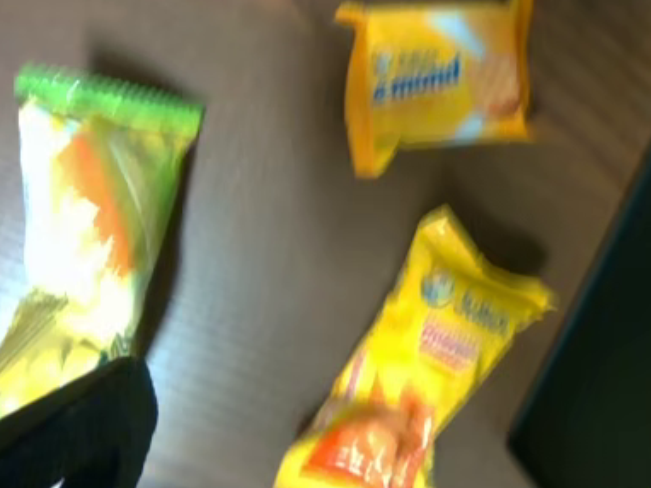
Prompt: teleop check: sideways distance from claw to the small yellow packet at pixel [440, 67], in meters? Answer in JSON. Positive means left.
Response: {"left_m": -0.014}

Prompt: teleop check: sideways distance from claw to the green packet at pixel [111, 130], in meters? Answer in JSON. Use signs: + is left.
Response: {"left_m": 0.095}

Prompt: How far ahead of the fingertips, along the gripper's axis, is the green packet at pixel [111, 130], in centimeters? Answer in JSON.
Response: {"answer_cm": 9.9}

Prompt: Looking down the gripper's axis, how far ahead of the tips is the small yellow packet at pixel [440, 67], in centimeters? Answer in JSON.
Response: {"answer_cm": 13.1}

